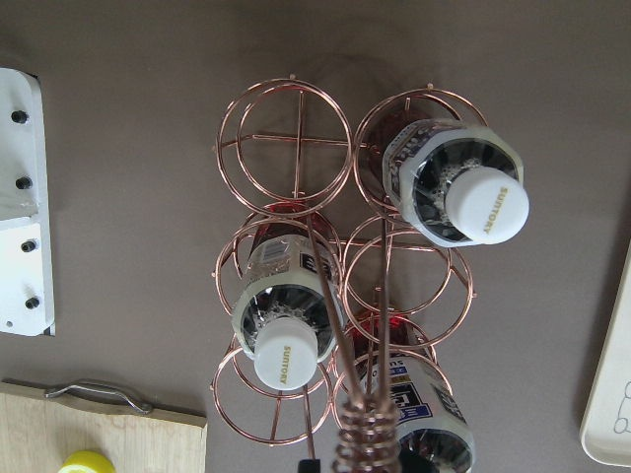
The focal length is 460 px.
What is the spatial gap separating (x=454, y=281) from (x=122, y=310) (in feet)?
1.074

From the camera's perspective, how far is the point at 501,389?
1.480 ft

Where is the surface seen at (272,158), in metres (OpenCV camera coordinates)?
(-0.038, -0.072, 0.406)

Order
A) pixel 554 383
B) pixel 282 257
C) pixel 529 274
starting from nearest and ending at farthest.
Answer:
pixel 282 257, pixel 529 274, pixel 554 383

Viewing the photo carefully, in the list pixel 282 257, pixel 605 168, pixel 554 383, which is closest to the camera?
pixel 282 257

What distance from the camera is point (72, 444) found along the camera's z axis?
0.499m

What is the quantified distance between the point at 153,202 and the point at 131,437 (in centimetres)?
25.6

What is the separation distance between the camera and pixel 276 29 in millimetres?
375

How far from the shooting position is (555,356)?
435 mm

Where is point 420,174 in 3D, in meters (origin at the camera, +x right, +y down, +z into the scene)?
(0.057, -0.035, 0.250)

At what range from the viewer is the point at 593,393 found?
437 millimetres

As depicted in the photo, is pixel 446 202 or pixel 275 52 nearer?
pixel 446 202

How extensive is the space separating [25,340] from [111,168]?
22.0 cm

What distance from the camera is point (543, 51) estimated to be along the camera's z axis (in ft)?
1.186

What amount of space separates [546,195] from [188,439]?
424mm

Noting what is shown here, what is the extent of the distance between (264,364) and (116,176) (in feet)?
0.907

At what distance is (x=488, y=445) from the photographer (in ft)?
1.547

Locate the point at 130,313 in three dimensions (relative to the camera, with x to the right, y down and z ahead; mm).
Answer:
(-188, 76, 465)

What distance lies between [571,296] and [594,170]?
11.4cm

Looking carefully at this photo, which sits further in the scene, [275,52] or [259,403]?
[259,403]

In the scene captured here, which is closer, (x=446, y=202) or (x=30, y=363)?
(x=446, y=202)

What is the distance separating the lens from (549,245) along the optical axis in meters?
0.405

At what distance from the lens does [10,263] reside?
446 millimetres
